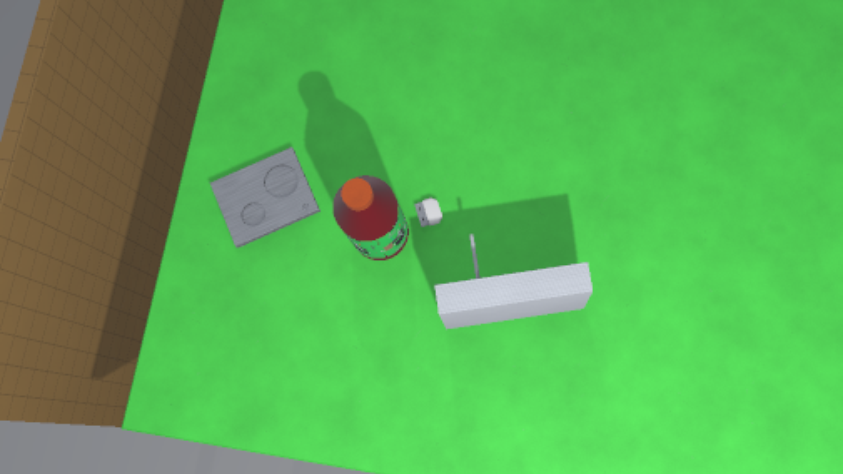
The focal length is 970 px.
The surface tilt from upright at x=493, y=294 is 90°.
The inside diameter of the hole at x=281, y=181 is 4 centimeters.
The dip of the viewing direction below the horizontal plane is 77°.
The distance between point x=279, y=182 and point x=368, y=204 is 22 centimeters.
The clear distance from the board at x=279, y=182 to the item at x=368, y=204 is 4 centimeters.
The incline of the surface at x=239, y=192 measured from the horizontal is 0°.
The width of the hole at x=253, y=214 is 3 centimeters.
